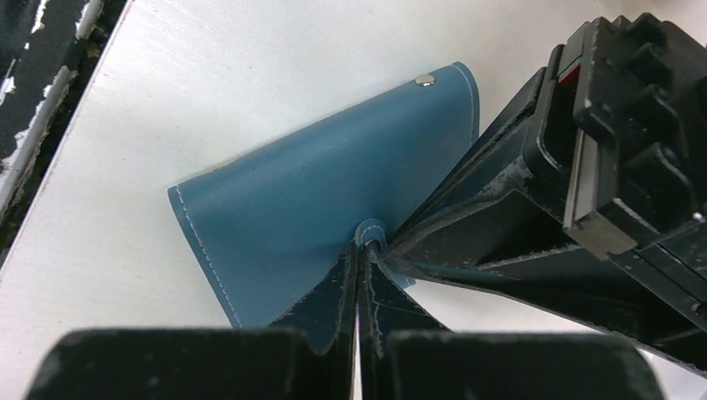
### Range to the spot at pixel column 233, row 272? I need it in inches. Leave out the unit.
5.7

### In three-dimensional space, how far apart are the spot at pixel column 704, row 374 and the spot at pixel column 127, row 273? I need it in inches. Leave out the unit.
6.4

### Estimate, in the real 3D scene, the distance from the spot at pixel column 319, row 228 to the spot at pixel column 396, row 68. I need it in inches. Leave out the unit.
2.5

